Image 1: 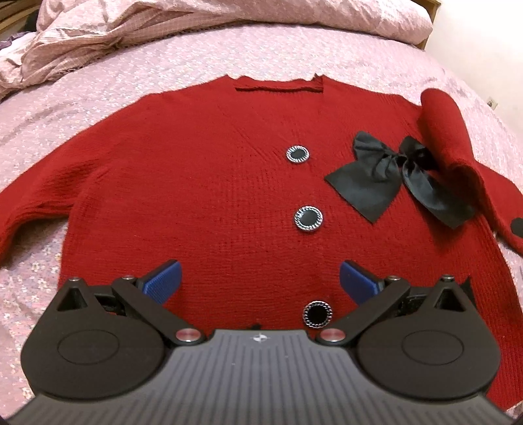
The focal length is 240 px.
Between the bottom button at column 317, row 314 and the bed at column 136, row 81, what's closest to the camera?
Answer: bottom button
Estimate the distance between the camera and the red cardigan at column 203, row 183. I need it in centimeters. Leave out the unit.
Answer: 20.1
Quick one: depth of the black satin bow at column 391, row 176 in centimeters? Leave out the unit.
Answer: 21.6
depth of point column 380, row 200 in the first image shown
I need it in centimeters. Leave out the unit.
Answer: 20.0
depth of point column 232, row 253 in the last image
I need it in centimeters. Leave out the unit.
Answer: 16.9
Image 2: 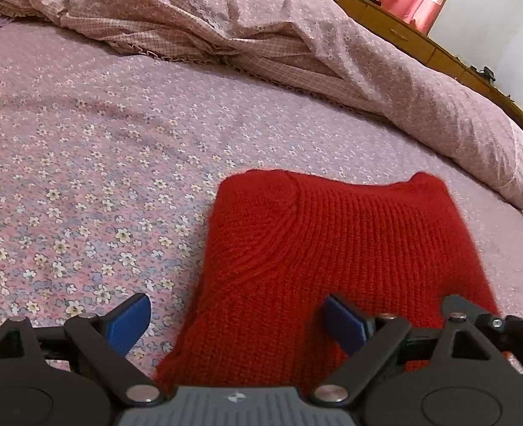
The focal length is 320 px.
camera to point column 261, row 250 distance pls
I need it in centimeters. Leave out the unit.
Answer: 17.1
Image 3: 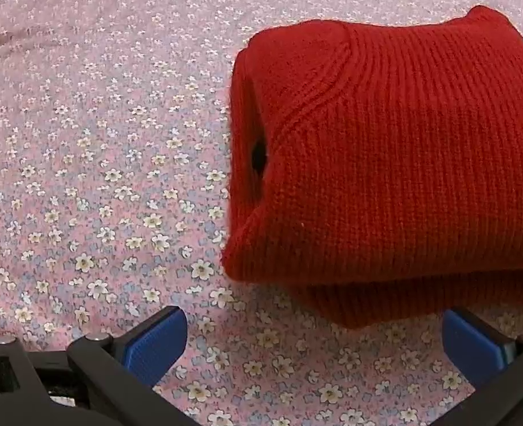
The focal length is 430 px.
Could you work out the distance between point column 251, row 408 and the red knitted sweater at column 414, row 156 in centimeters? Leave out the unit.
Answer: 13.4
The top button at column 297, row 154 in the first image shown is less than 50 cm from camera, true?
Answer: yes
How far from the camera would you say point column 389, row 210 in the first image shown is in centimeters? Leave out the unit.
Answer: 19.7
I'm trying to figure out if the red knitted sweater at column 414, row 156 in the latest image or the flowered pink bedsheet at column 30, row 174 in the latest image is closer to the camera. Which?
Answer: red knitted sweater
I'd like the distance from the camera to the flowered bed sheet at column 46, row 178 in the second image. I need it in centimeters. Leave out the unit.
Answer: 21.6
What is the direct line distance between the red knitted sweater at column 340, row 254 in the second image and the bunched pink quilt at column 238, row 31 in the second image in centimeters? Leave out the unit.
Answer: 43.3
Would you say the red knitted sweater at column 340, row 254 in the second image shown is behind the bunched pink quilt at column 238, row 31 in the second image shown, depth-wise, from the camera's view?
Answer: no
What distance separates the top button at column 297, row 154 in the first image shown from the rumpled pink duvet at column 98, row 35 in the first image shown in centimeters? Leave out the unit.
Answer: 57.0
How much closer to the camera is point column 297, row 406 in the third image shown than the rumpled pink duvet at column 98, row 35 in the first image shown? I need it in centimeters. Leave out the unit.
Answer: 18.9
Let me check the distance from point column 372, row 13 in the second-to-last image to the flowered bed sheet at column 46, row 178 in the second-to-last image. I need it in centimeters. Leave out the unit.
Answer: 228.9
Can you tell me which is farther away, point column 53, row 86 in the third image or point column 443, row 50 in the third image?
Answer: point column 53, row 86 in the third image
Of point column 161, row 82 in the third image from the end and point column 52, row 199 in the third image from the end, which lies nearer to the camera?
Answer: point column 52, row 199 in the third image from the end
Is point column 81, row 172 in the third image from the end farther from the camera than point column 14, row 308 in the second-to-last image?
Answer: yes
